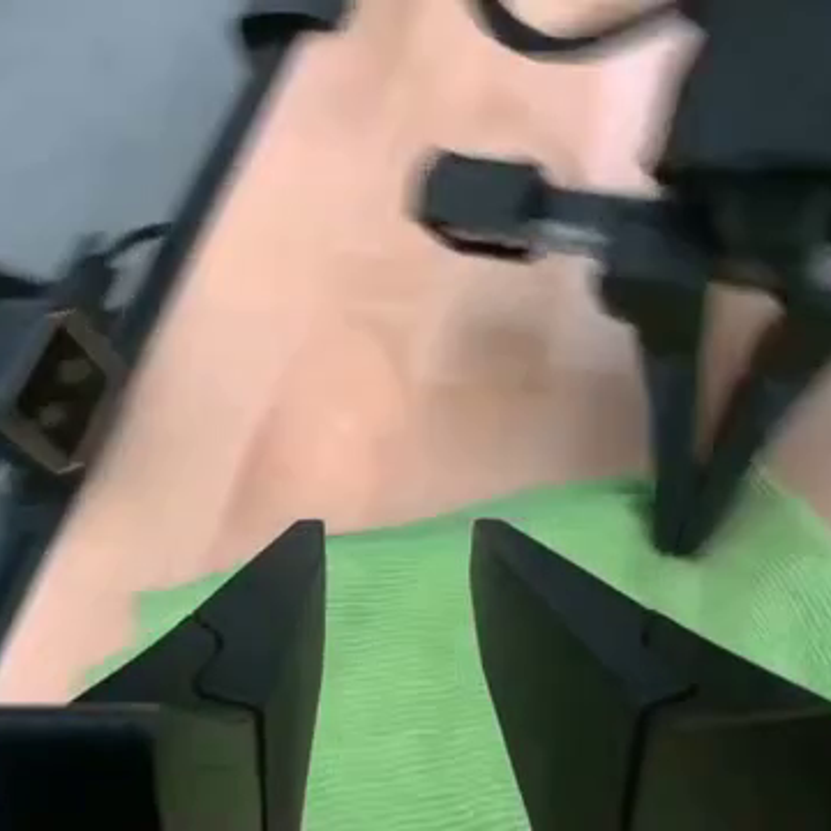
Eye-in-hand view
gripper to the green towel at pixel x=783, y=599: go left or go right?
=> Right
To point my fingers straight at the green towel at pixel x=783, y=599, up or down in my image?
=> Down
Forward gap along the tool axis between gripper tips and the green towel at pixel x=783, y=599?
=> 82mm
